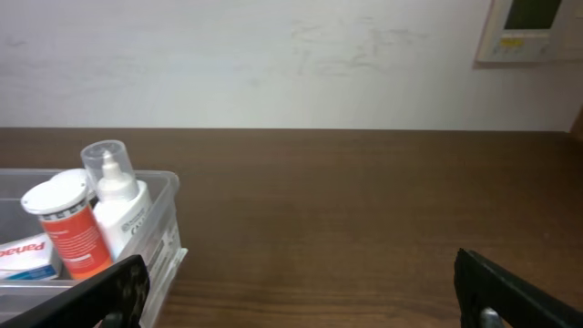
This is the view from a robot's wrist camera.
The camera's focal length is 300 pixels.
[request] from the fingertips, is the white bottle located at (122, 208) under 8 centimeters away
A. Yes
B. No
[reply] B
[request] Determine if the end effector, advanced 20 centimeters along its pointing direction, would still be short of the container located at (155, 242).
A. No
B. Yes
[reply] A
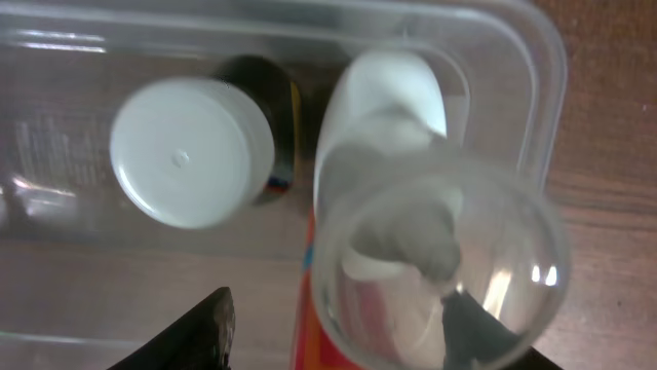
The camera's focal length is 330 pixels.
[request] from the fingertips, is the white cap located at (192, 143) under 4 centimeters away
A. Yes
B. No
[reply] B
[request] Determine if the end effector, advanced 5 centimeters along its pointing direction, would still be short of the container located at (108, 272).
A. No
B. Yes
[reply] B
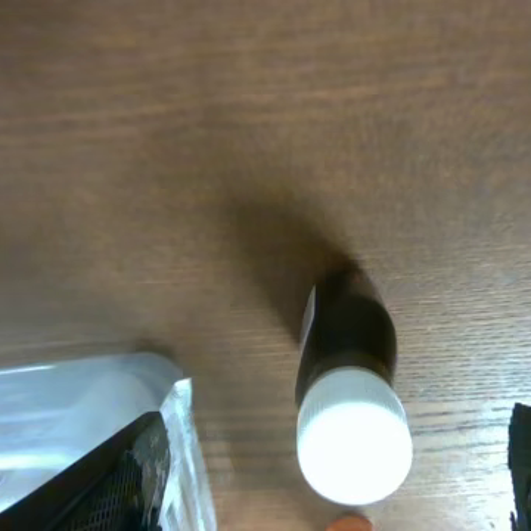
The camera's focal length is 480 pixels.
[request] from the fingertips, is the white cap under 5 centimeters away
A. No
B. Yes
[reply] B
